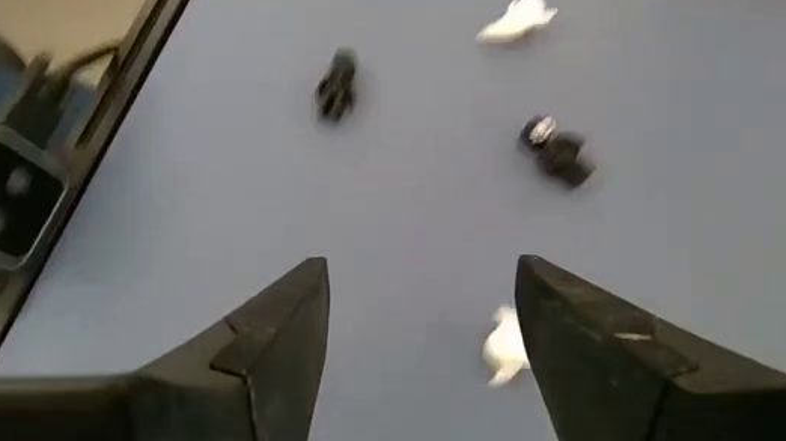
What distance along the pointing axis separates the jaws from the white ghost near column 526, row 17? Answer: 16 centimeters
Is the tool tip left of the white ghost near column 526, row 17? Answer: yes
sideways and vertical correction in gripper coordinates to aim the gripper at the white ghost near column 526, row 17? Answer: right 6 centimeters and up 6 centimeters
